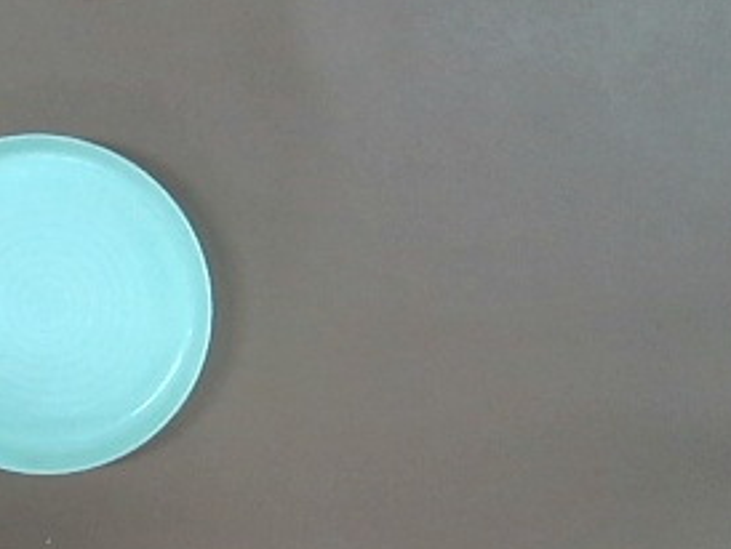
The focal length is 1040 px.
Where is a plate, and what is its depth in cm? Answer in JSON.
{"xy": [41, 278], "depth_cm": 56.8}
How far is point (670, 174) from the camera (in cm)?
55.1
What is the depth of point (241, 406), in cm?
57.8
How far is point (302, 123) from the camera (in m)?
0.554
